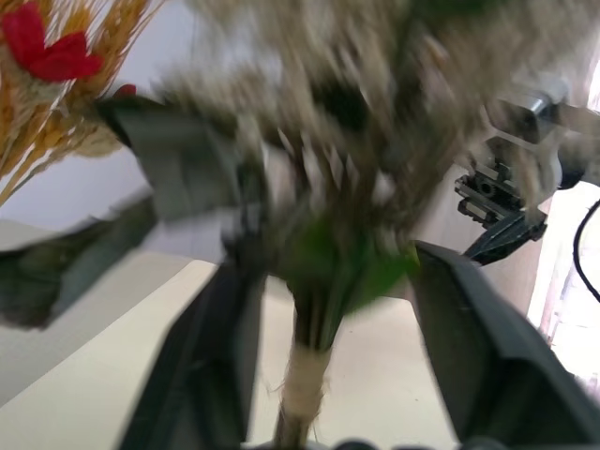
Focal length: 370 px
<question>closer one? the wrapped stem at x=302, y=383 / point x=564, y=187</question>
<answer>wrapped stem at x=302, y=383</answer>
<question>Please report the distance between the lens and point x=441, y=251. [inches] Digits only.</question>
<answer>3.3</answer>
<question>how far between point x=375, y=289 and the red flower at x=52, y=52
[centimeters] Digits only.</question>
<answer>11.5</answer>
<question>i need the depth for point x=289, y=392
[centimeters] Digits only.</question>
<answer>9.8</answer>
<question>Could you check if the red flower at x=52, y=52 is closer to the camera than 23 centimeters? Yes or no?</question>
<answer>yes</answer>
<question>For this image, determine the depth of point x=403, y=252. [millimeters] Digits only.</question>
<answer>84</answer>
